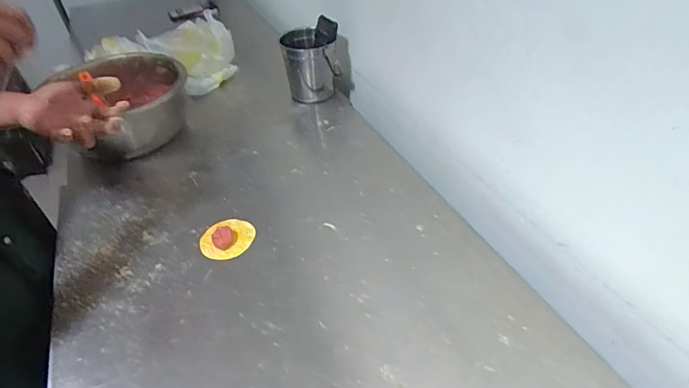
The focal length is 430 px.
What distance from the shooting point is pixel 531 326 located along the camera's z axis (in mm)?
537

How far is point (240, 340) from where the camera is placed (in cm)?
55.7

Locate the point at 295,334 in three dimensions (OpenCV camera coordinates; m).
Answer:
(-0.063, 0.182, 0.557)

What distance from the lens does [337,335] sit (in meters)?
0.550

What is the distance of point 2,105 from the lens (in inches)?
24.04

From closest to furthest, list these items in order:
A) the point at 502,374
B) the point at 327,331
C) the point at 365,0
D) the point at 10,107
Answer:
the point at 502,374 < the point at 327,331 < the point at 10,107 < the point at 365,0

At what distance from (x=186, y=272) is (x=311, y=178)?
0.921ft

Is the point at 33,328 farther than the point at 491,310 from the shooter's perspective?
Yes

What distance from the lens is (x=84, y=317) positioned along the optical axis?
1.945 ft

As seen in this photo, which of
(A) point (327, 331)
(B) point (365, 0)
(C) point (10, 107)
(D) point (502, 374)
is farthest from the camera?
(B) point (365, 0)

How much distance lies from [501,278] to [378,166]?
307mm

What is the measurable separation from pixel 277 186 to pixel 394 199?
0.219 meters

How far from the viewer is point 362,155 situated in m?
0.828

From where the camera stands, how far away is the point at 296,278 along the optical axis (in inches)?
24.55

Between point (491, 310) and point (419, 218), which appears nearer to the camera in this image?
point (491, 310)

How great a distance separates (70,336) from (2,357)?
15.8cm

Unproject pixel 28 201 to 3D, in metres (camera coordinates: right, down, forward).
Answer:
(-0.552, 0.012, 0.756)

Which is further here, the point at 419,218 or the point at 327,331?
the point at 419,218

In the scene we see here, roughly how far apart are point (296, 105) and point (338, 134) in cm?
14.9

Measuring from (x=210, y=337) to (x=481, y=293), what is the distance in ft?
1.191

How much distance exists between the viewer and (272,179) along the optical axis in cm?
81.3

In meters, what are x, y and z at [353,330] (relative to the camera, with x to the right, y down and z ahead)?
(0.011, 0.175, 0.553)

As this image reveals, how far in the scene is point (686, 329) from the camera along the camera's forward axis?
1.512 feet
